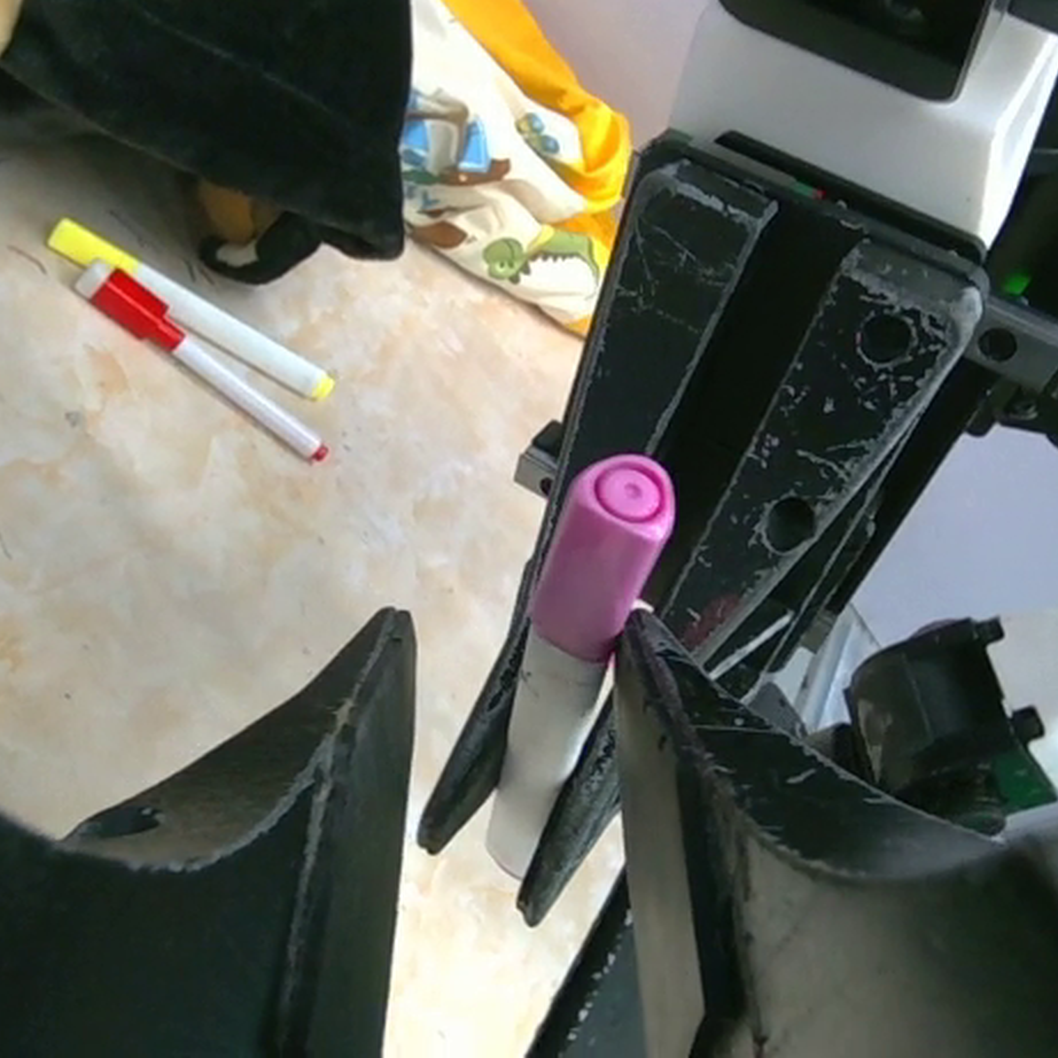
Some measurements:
Measured against the yellow-capped pen at pixel (79, 244), does the pink cap at pixel (613, 529) sit left or right in the frame?
right
If the robot picked up the pink cap at pixel (613, 529) and set it down at the yellow-capped pen at pixel (79, 244), would the object move farther from the camera or closer to the camera?
farther
Down or up in the picture: which way must the yellow-capped pen at pixel (79, 244) go to end up at the pink cap at pixel (613, 529)?
down
Robot gripper fingers open to 3 centimeters: is the pink cap at pixel (613, 529) narrow enough to fit between them?
yes
